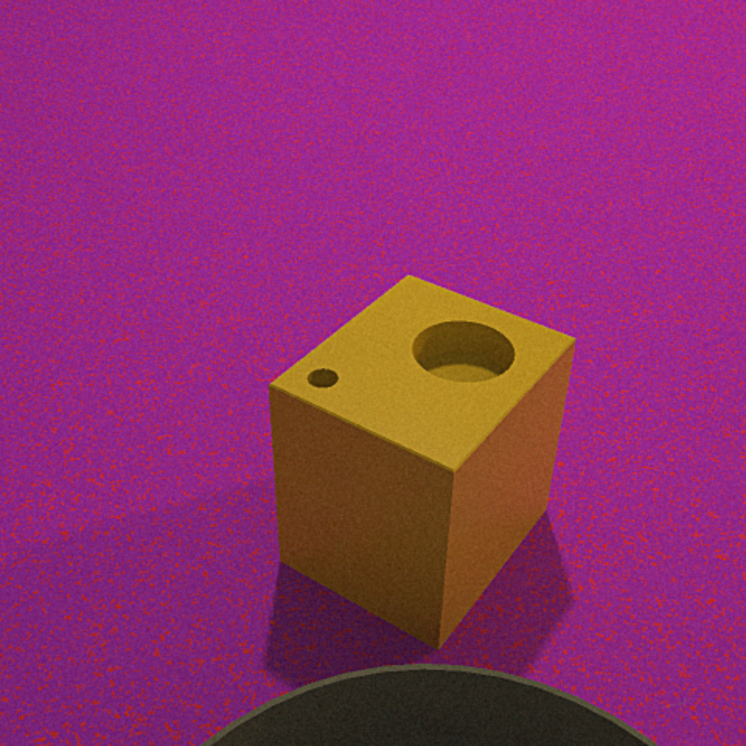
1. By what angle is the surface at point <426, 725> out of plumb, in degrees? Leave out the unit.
1
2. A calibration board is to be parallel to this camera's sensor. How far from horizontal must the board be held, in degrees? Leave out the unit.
52
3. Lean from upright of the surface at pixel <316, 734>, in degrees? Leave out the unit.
1
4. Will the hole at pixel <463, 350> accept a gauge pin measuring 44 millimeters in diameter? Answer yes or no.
No.
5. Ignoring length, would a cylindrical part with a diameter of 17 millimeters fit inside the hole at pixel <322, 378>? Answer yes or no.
No.
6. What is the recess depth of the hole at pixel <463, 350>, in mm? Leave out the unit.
11
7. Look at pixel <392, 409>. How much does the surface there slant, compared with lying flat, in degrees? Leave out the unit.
0
